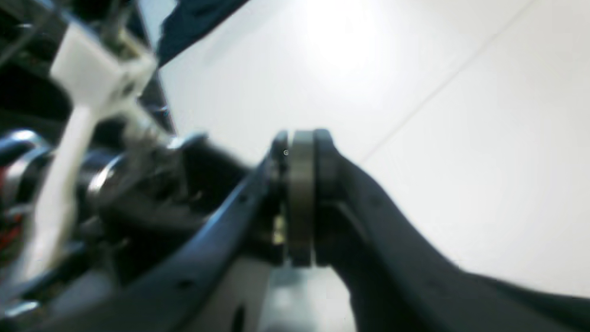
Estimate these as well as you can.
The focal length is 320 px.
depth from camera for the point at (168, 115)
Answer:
46.8cm
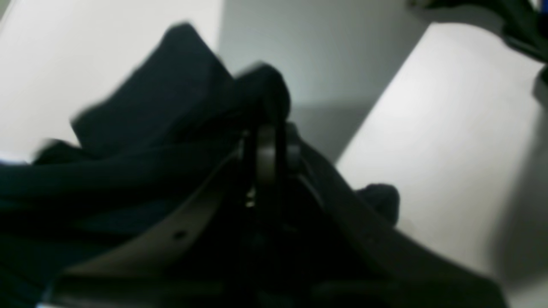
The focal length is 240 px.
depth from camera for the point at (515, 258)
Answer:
13.8cm
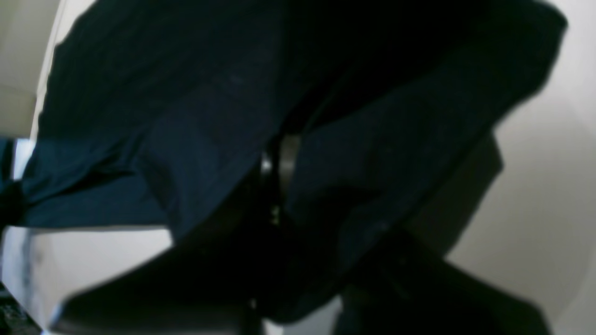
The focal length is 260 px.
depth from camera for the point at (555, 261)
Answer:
9.2cm
